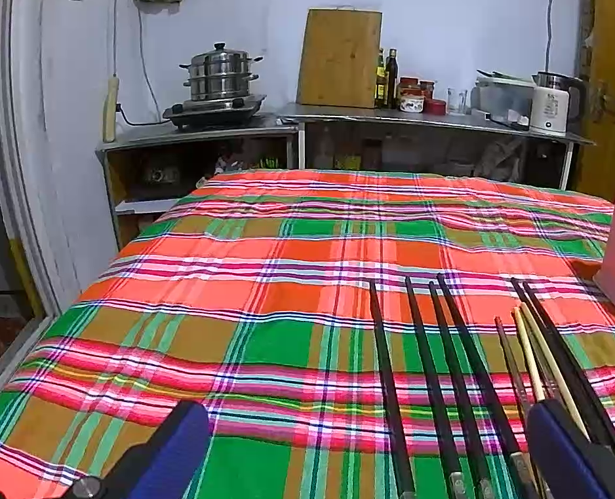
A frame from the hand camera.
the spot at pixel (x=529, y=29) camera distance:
1.44m
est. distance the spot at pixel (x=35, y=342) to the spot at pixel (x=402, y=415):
1.37m
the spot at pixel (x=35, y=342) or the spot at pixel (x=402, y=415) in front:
the spot at pixel (x=402, y=415)
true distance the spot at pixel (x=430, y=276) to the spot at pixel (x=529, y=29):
1.75m
